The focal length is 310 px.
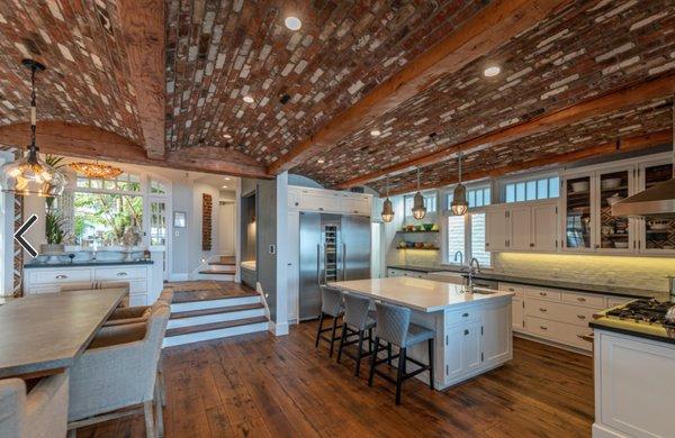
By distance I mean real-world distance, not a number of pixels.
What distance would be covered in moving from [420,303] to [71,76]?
3380mm

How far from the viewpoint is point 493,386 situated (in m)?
3.00

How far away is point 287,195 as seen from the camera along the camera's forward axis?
5074 mm

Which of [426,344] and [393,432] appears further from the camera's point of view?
[426,344]

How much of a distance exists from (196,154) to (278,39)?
2.67 m

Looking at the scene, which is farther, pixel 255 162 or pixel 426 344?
pixel 255 162

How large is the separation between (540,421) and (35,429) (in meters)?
3.14

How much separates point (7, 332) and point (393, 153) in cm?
405

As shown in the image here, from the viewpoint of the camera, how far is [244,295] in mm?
5227

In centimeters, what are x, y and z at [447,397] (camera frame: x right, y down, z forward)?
(100, 163, 282)

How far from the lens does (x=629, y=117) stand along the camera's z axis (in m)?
3.08

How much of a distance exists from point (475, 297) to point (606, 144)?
2.56m

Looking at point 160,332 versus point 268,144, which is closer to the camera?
point 160,332

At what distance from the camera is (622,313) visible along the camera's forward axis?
2.28 metres

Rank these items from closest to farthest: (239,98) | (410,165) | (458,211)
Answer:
(239,98), (458,211), (410,165)

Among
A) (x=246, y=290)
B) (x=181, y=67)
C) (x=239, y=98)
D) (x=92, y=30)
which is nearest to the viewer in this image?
(x=92, y=30)

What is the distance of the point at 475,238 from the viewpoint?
5672 mm

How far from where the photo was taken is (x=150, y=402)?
194 cm

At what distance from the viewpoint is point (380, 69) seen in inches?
84.9

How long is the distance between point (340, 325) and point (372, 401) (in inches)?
92.2

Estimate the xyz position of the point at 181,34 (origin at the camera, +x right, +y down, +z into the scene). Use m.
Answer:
(-0.90, -1.07, 1.79)

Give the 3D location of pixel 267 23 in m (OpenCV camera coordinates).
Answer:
(-0.40, -1.11, 1.75)

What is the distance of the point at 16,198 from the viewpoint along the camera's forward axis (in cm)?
441
